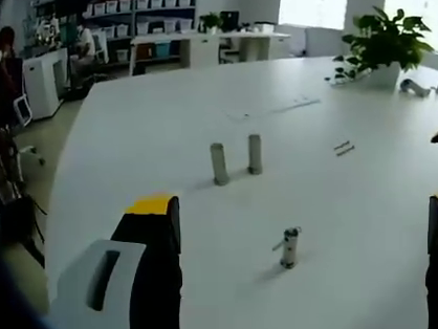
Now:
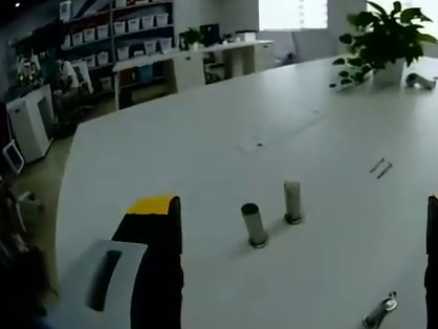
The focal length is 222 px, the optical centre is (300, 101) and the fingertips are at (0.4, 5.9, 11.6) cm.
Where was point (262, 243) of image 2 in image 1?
[224, 183]
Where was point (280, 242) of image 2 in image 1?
[240, 185]
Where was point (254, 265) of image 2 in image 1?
[212, 198]
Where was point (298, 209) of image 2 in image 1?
[258, 161]
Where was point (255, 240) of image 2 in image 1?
[219, 180]
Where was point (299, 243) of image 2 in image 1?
[253, 189]
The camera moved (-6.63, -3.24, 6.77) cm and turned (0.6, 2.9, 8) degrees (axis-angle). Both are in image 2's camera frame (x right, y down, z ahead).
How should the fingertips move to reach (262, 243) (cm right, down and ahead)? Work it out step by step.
Match in image 1: (224, 183)
Lens distortion: too large to triangulate
Depth ≈ 23.0 cm
Right of the camera ≈ -4.7 cm
Down from the camera ≈ 17.4 cm
Offset = (right, down, depth) - fingertips = (-4.7, 17.4, 23.0) - (0.4, 5.9, 11.6) = (-5.1, 11.5, 11.4) cm
Would the fingertips close on that exact spot? no
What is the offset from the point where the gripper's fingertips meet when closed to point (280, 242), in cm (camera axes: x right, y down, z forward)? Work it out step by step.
Match in image 1: (240, 185)
Lens distortion: too large to triangulate
Depth ≈ 23.8 cm
Right of the camera ≈ -2.6 cm
Down from the camera ≈ 17.7 cm
Offset = (right, down, depth) - fingertips = (-2.6, 17.7, 23.8) - (0.4, 5.9, 11.6) = (-3.0, 11.8, 12.2) cm
Would the fingertips close on that exact spot? no
